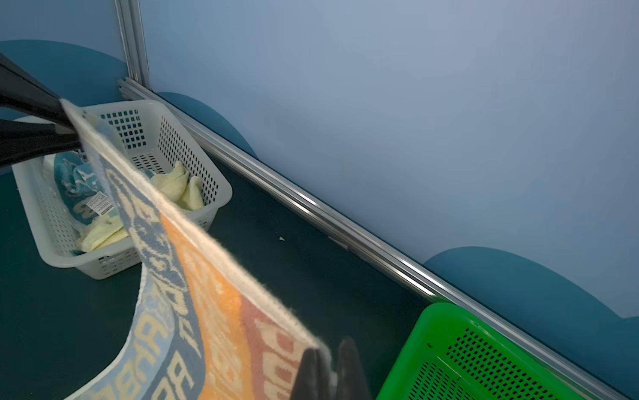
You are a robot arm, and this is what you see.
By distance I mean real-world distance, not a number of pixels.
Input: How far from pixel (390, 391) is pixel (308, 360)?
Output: 32.6 cm
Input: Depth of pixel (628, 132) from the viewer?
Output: 32.5 cm
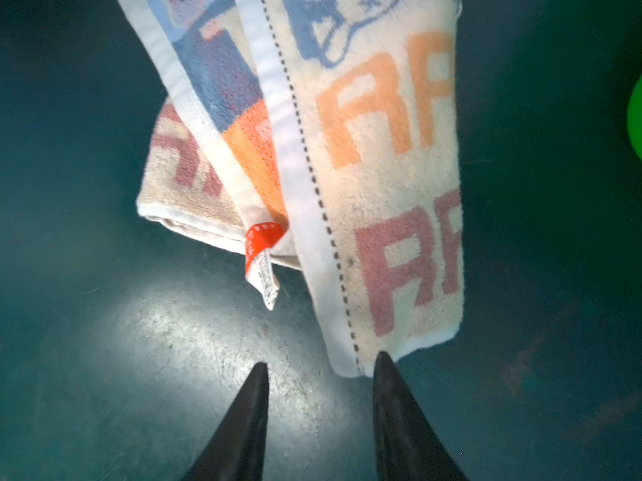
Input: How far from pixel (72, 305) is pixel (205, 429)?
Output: 10.7 cm
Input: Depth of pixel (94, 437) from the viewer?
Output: 16.3 cm
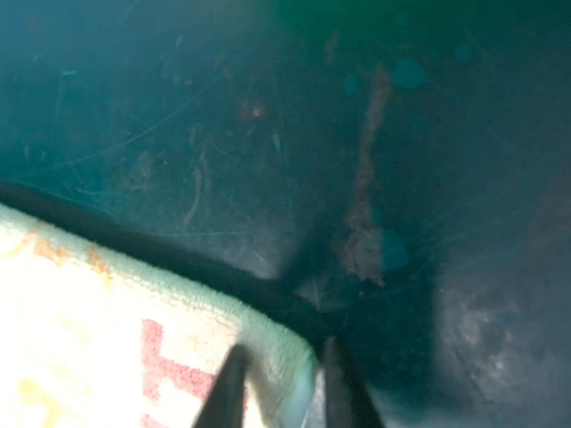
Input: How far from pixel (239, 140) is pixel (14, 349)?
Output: 12.5 cm
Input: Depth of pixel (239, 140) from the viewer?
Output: 9.4 cm
